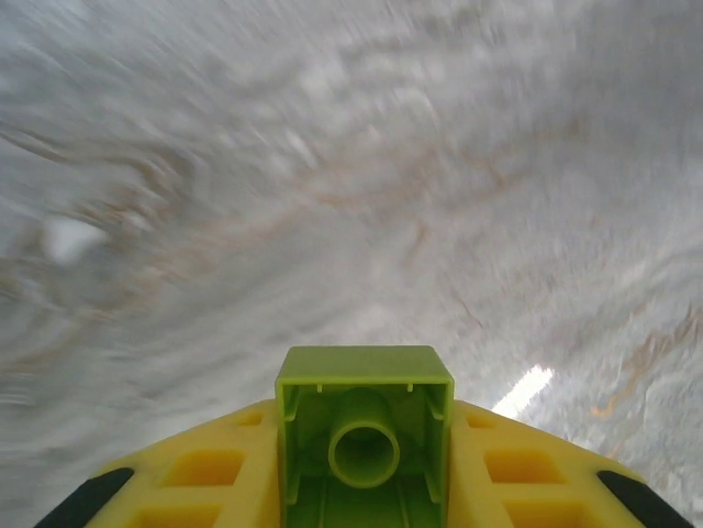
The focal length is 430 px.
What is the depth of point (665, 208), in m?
0.217
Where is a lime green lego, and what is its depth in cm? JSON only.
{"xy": [365, 411], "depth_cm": 7.7}
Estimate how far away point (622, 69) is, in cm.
22.6
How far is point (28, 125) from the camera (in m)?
0.185
